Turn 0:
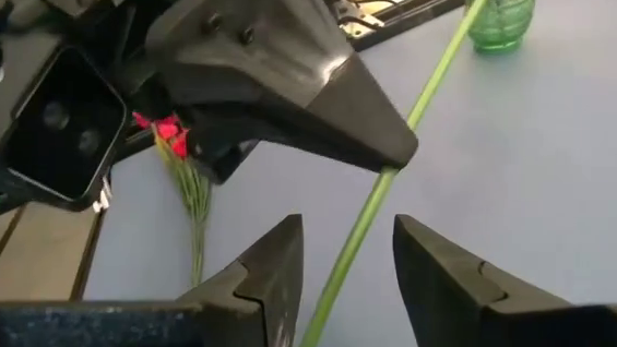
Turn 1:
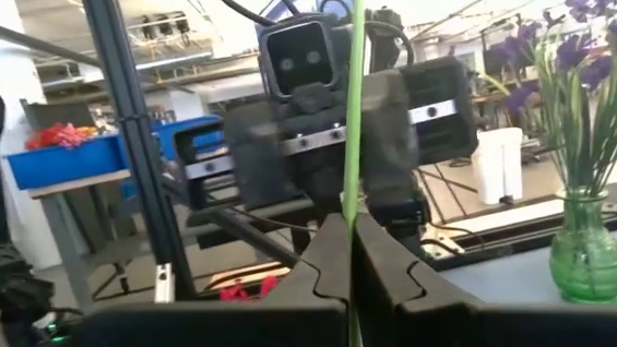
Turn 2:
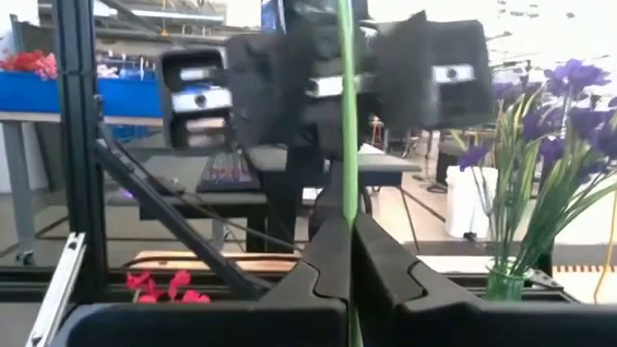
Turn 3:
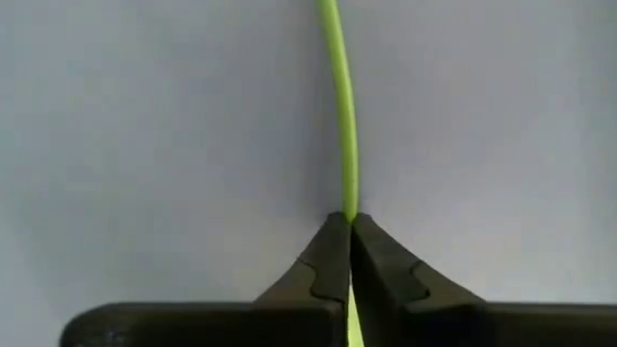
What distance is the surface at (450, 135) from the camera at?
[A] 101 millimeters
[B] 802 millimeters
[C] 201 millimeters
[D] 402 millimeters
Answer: A
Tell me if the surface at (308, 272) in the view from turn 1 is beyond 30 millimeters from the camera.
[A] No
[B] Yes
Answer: B
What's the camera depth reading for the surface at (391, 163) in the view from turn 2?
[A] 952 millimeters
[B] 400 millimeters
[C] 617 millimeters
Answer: A
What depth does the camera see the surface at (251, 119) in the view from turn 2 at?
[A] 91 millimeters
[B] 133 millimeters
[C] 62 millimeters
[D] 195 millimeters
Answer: D
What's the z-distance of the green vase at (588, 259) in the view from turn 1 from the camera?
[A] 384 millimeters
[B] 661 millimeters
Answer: A
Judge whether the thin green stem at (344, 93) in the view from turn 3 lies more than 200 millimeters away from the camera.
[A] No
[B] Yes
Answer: A
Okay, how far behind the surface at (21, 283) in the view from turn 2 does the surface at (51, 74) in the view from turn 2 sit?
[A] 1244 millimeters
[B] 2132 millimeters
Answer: A
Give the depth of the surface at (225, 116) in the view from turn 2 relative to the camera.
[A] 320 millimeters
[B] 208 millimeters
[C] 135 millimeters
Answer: B
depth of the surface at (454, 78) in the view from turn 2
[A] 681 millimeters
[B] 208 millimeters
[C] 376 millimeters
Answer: B
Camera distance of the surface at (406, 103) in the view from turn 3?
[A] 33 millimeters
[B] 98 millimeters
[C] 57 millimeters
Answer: B
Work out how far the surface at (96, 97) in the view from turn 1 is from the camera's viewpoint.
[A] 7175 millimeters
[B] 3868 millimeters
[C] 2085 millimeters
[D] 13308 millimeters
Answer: B
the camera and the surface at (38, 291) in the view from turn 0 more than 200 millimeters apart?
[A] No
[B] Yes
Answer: B
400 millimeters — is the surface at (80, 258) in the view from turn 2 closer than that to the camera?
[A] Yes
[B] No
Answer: B
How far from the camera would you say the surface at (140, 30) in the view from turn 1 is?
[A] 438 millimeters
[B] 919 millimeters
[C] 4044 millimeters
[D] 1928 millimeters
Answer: C
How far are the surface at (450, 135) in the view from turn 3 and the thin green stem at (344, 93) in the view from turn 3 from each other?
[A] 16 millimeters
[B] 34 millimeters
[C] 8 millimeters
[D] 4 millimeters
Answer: B
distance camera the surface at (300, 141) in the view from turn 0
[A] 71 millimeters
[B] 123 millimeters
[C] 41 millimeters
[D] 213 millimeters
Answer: B
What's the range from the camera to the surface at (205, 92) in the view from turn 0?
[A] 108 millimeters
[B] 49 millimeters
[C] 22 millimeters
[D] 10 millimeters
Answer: A
